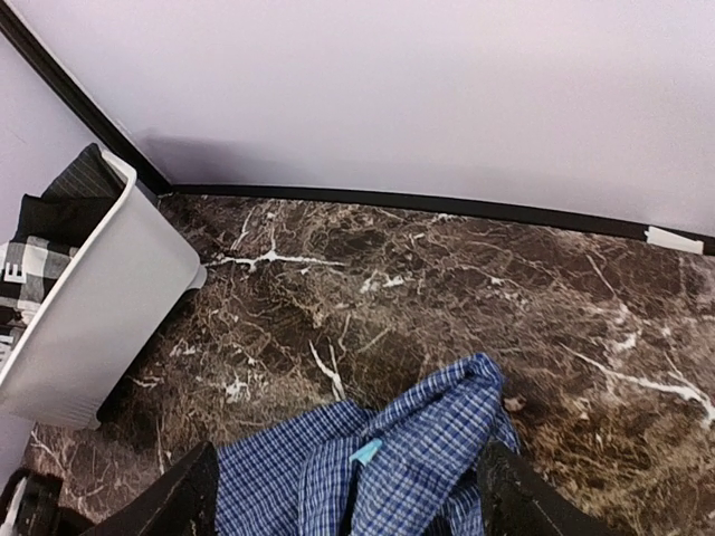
Checking: how far is the point at (x=640, y=355) from the pale blue tag located at (x=365, y=450)?
(A) 0.100m
(B) 0.067m
(C) 0.225m
(D) 0.150m
C
I need the actual distance from the point at (x=366, y=266) to the point at (x=355, y=233), not the on-screen one.
(A) 0.046m
(B) 0.228m
(C) 0.079m
(D) 0.134m
A
Is the pale blue tag located at (x=365, y=450) at less than 0.13m from the camera?
(A) No
(B) Yes
A
I'd like the distance from the camera to the point at (x=241, y=133).
(A) 0.461m
(B) 3.135m
(C) 0.874m
(D) 1.655m
A
Find the difference in distance from the camera, the point at (x=525, y=307) versus the point at (x=598, y=343).
(A) 0.042m
(B) 0.027m
A
In this image, is the point at (x=366, y=266) over 0.8m away from the camera?
(A) Yes
(B) No
B
I'd like the distance from the camera to the point at (x=393, y=314).
(A) 0.344m
(B) 0.652m
A
Which has more distance from the camera: the point at (x=355, y=233) or the point at (x=640, y=355)?
(A) the point at (x=640, y=355)
(B) the point at (x=355, y=233)
B
